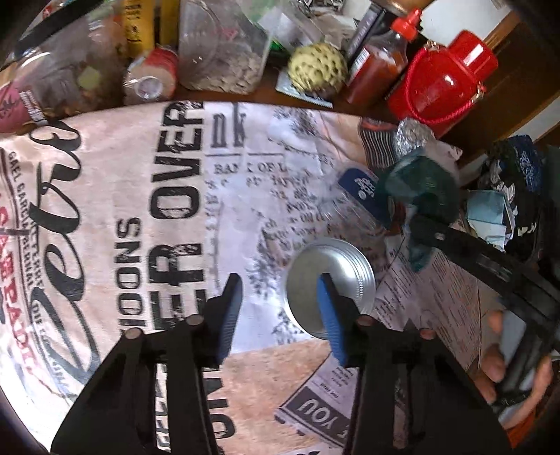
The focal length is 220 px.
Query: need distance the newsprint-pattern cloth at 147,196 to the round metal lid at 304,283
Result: About 129 millimeters
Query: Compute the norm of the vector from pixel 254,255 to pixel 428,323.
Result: About 190 millimeters
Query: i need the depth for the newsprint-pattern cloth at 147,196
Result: About 135 millimeters
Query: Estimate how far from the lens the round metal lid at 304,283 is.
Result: About 141 millimeters
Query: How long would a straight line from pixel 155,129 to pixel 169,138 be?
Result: About 18 millimeters
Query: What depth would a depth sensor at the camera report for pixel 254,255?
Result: About 145 millimeters
